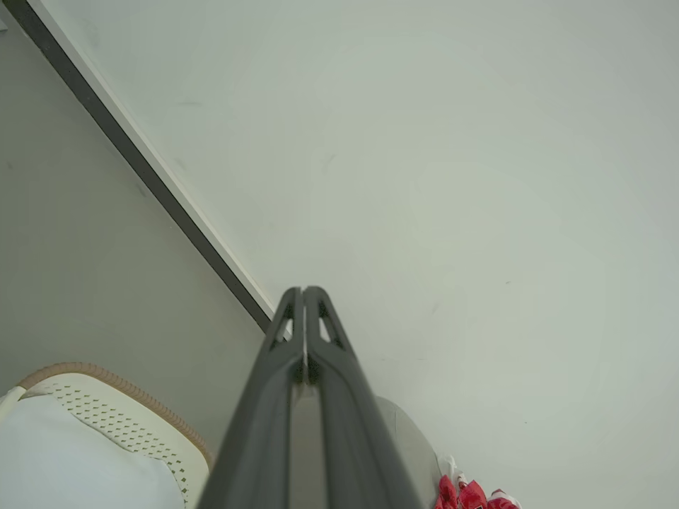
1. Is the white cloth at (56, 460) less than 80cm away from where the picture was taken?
yes
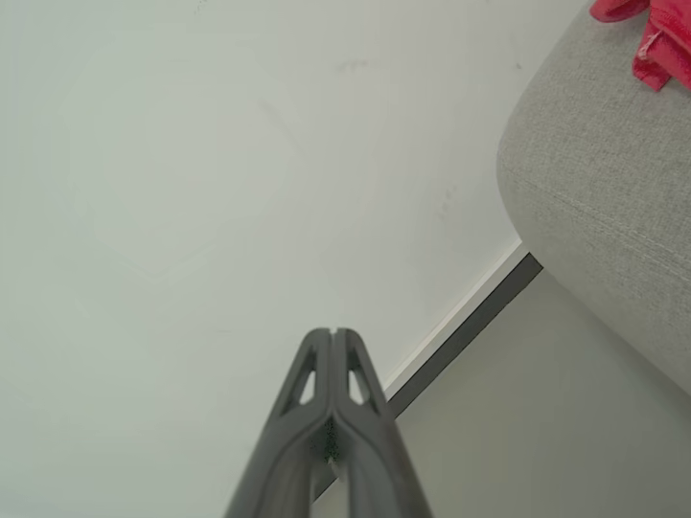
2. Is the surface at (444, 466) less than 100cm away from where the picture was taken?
yes
